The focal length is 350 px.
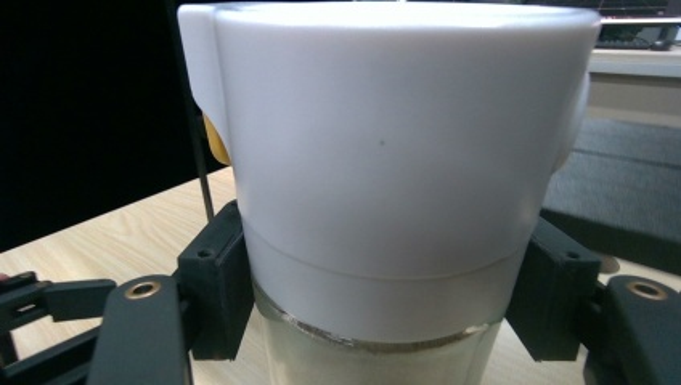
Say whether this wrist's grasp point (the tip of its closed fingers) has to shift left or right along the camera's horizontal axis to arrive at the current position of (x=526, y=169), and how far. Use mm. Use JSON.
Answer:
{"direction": "right", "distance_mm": 20}

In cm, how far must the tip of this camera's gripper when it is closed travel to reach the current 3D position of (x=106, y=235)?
43.6

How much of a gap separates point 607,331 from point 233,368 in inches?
10.55

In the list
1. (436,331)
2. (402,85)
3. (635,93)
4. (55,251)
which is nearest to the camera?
(402,85)

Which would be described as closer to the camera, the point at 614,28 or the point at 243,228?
the point at 243,228

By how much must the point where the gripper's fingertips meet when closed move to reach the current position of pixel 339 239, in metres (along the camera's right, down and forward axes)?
(-0.009, 0.001, -0.058)

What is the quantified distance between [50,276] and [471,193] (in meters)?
0.46

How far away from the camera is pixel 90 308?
0.638ft

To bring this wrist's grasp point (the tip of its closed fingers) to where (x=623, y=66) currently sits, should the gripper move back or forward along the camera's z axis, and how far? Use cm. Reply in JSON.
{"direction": "forward", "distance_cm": 111.0}

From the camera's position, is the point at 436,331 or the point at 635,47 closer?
the point at 436,331

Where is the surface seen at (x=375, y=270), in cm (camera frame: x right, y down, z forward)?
(0.6, 1.3, 5.6)

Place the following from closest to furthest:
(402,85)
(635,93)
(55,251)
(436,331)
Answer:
(402,85), (436,331), (55,251), (635,93)

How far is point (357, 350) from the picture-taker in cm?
6.5

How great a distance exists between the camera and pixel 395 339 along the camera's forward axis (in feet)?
0.21

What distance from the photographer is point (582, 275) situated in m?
0.07

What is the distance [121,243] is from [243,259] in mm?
414

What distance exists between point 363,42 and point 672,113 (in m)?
1.66

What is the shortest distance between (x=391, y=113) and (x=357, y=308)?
3.4cm

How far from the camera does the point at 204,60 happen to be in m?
0.07

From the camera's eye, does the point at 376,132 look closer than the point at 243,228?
Yes

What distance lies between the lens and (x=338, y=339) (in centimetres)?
6.5

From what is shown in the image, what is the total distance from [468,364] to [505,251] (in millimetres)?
27

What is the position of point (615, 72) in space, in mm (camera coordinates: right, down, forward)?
(994, -430, 1248)

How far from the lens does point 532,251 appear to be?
0.08 m

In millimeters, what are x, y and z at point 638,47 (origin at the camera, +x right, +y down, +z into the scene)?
(1153, -561, 1341)

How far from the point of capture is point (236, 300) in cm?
7.7

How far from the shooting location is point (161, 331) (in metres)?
0.06
